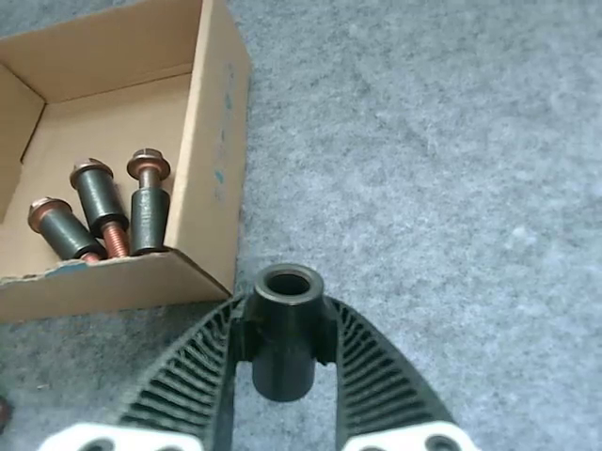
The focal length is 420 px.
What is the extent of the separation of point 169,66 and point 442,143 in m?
0.167

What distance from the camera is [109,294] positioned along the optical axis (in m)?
0.174

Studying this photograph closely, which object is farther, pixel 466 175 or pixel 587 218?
pixel 466 175

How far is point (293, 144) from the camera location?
0.217 metres

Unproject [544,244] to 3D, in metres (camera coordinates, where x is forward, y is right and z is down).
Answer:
(0.161, 0.088, 0.007)

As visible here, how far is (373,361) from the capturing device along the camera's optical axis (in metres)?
0.096

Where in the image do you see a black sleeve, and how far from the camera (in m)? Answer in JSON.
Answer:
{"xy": [283, 361], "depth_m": 0.113}

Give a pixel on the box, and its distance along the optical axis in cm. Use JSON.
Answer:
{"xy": [212, 141], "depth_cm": 18.0}

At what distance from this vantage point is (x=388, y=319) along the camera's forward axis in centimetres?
16.2

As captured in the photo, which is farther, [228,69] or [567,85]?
[228,69]

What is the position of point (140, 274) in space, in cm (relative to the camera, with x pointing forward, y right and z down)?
(15.6, -6.3, 1.8)

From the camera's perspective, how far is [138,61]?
0.819 feet

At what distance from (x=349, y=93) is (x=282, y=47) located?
62 millimetres

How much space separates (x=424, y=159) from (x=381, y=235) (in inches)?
1.67

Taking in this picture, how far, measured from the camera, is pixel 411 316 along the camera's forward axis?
0.161 metres

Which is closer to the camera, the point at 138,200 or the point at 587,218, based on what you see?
the point at 587,218

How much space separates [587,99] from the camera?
18.6cm

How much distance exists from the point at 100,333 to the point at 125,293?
0.116 ft

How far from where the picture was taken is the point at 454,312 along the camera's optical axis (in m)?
0.158
